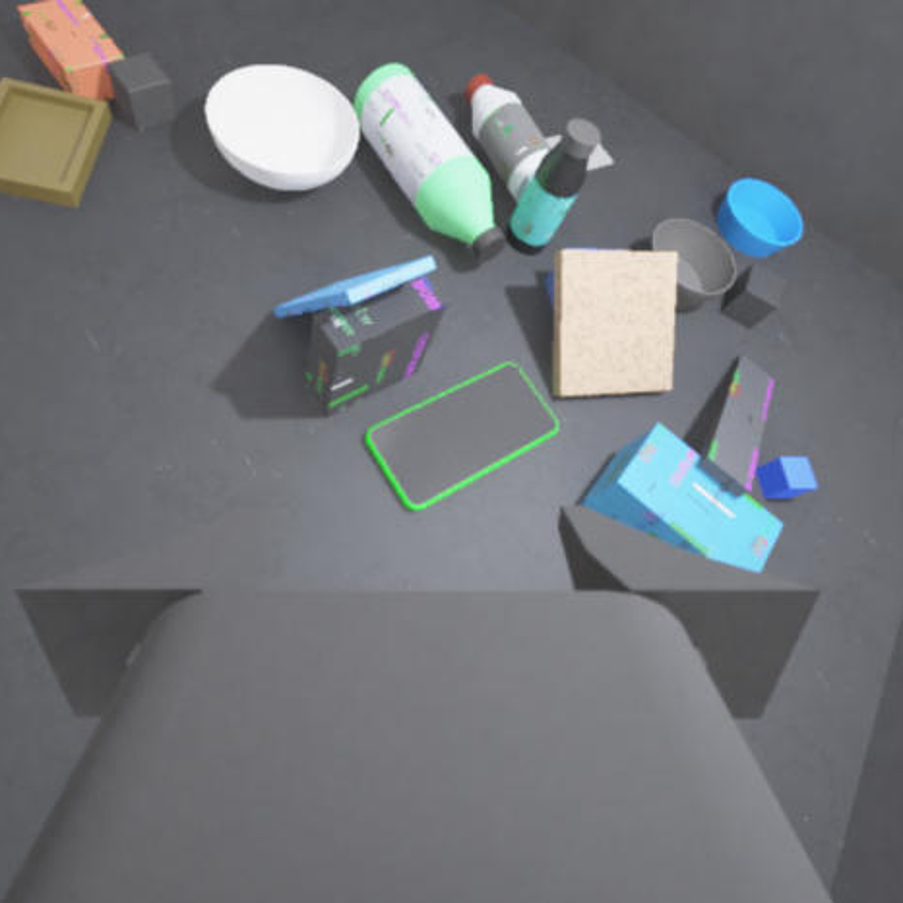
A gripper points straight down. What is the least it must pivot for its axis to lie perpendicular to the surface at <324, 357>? 90°
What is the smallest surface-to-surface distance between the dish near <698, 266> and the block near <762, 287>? 1.6 centimetres
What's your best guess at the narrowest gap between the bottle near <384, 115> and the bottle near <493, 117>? 4.3 centimetres
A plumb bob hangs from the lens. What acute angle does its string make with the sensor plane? 62°
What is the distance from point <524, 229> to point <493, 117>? 12.8 centimetres
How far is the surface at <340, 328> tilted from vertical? 89°
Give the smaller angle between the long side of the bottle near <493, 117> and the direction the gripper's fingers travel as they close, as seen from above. 64°
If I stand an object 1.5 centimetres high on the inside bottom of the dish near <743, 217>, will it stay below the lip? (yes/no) yes
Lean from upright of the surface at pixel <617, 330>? 60°
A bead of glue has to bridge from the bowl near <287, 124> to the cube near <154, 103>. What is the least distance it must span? 4.1 centimetres
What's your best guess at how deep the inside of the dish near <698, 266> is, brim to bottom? 3.6 centimetres
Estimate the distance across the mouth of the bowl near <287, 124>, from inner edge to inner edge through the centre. 12.8 centimetres
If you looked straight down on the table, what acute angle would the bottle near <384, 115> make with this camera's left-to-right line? 57°
